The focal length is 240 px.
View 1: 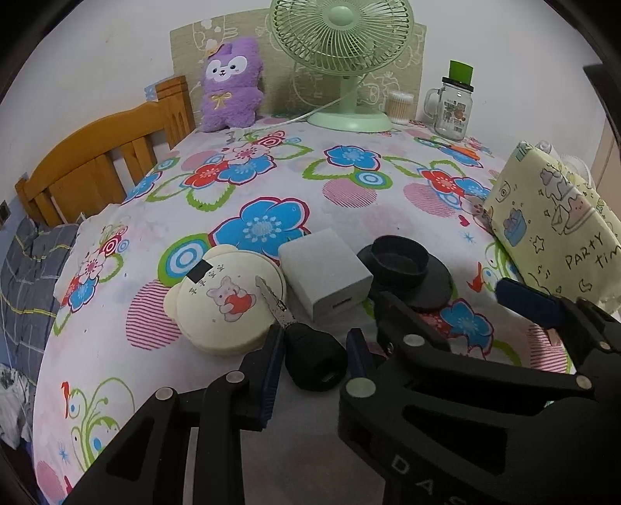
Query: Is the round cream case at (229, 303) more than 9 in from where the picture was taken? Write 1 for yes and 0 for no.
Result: 0
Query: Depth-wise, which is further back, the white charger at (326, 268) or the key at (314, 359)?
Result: the white charger
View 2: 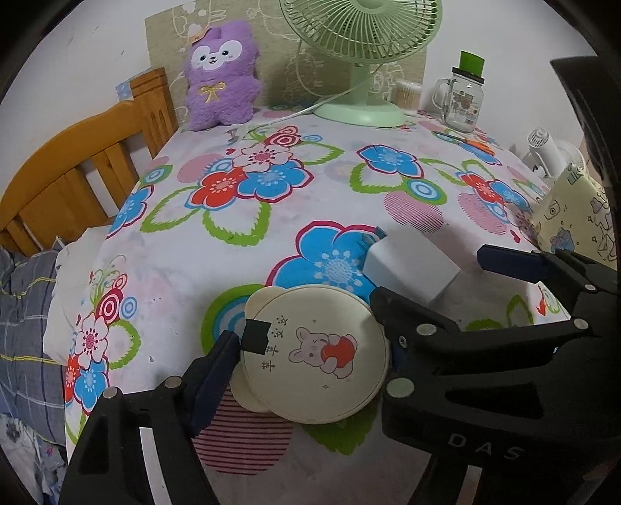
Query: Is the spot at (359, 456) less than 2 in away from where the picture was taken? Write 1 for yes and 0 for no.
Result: 0
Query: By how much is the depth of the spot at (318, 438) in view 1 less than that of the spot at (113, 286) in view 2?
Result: 1.7 in
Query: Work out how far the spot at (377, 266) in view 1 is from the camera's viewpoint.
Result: 5.6 in
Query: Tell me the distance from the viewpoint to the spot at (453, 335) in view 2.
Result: 2.7 in
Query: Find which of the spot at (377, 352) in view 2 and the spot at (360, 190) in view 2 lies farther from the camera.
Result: the spot at (360, 190) in view 2
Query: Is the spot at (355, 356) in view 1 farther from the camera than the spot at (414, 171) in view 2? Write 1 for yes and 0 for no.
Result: 0
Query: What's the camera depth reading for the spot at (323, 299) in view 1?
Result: 4.8 in
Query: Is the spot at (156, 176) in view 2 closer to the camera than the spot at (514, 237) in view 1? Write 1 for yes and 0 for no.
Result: 0
